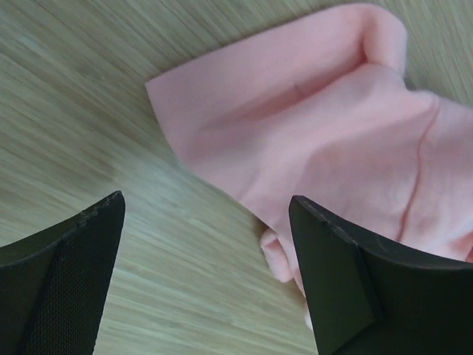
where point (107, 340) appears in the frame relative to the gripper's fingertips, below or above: Below.
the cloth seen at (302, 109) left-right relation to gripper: Right.
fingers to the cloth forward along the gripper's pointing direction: 5.2 cm.
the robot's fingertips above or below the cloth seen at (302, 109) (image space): Below.
